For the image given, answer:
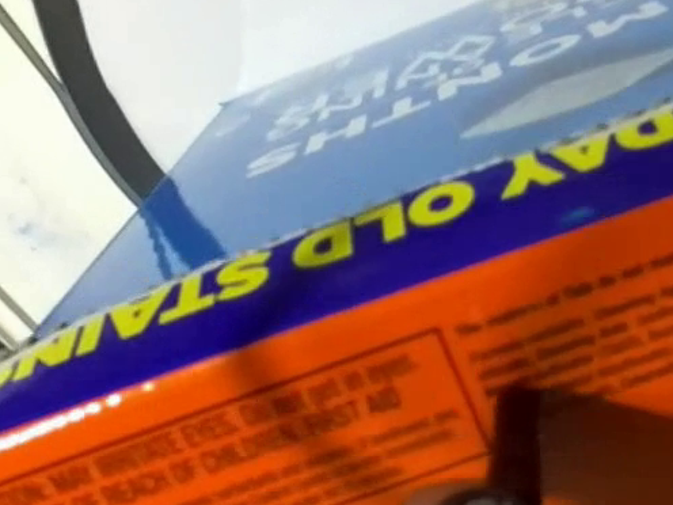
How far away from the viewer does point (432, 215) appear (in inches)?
6.69

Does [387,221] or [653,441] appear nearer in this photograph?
[653,441]

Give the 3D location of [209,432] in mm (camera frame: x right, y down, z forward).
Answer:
(-19, 28, 162)

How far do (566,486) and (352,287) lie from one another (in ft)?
0.156

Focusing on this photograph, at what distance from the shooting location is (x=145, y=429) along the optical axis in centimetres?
16.2

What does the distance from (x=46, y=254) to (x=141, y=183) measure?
0.165ft

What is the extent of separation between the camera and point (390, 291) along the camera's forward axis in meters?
0.153

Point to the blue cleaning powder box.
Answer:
(486,71)

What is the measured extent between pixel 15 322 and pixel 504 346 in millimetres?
356

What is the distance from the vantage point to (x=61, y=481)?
166 mm

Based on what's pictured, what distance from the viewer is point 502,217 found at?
0.155 m

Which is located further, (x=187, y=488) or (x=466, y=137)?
(x=466, y=137)

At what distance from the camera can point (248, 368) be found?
0.157 meters

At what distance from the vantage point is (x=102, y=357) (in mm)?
175

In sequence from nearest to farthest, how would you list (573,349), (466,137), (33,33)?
(573,349), (466,137), (33,33)

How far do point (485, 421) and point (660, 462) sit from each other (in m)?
0.030

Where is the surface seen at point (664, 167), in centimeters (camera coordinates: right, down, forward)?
(4.9, -1.3, 14.6)

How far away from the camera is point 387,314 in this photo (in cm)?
15.2
